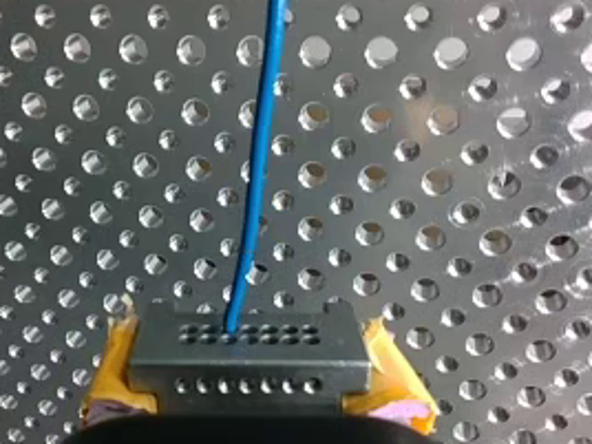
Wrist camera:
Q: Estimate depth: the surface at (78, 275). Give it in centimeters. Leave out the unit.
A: 26.0
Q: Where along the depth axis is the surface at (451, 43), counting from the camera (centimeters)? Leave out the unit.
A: 20.2
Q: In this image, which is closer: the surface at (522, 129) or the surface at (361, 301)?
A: surface at (522, 129)
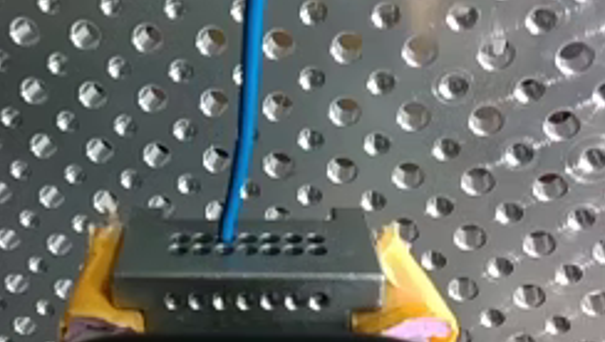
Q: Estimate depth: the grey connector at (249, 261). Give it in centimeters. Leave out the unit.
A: 11.3
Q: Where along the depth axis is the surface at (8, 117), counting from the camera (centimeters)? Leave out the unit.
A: 24.3
